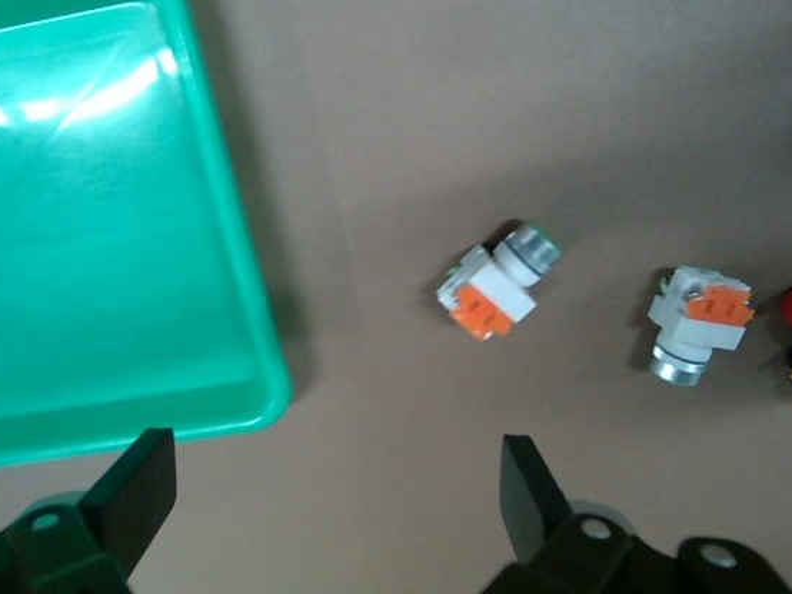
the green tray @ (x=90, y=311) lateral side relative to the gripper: Left
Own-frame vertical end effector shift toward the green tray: Up
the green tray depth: 31.7 cm
